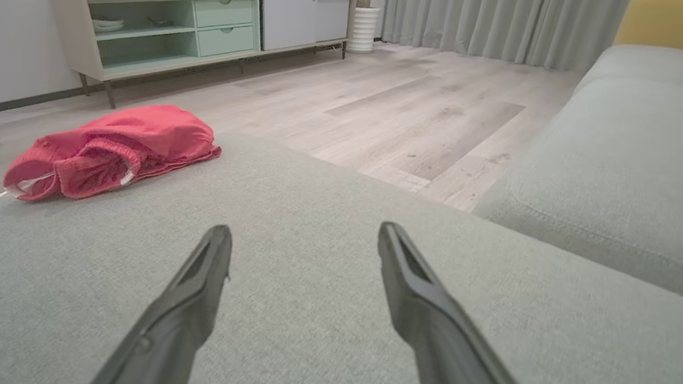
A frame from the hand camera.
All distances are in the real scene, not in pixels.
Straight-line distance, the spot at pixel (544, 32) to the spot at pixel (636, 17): 1.06 metres.
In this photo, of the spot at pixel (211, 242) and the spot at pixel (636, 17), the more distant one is the spot at pixel (636, 17).
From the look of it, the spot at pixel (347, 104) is 2.01 metres from the camera.
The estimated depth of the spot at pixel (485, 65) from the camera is 3.18 metres.
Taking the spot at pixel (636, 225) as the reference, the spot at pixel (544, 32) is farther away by 2.73 metres.
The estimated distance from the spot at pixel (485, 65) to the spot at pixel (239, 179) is 3.20 metres.
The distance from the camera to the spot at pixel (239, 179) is 0.44 metres.
